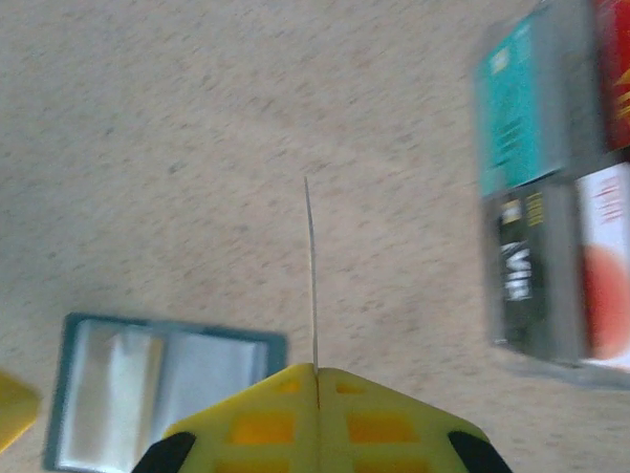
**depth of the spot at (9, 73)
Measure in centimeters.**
Roughly 33.9 centimeters from the viewpoint.

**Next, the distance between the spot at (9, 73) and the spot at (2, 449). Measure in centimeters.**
Around 29.7 centimeters.

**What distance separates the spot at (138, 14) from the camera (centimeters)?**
It's about 32.1 centimeters away.

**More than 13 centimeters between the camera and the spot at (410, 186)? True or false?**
true

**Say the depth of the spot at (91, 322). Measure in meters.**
Roughly 0.295 meters.

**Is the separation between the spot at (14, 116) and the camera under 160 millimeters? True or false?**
false

